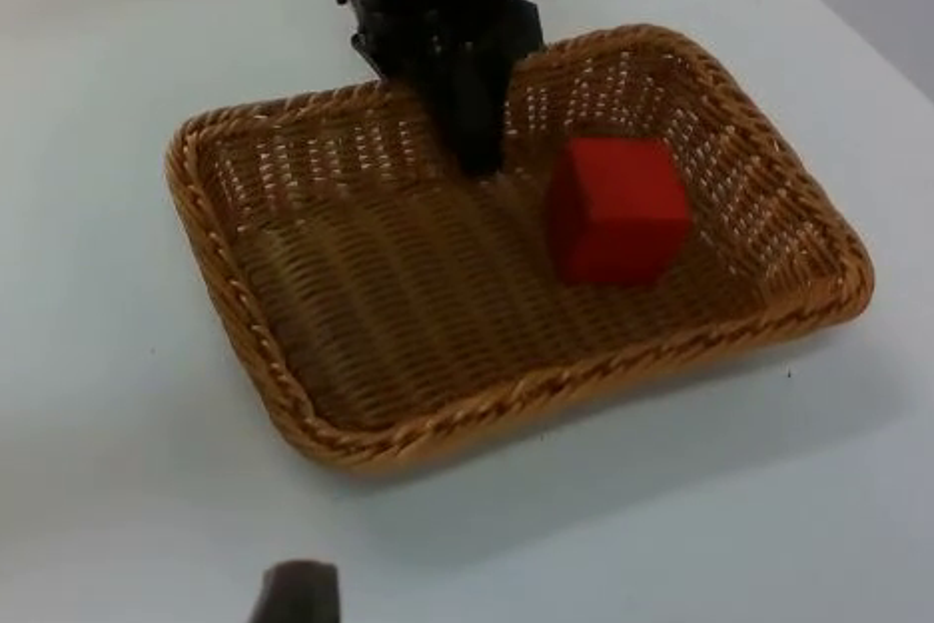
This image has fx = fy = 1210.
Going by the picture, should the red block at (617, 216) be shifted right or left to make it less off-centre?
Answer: Left
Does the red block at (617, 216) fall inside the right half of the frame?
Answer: Yes
